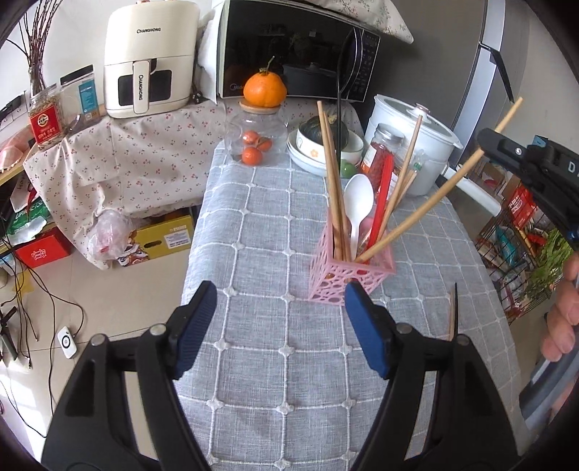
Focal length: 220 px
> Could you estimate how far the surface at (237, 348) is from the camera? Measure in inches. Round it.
9 inches
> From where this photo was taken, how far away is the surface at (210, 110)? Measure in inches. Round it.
18 inches
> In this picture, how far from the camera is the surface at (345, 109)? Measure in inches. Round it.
25 inches
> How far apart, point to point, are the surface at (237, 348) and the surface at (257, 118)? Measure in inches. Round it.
15 inches
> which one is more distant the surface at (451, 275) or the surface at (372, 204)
the surface at (451, 275)
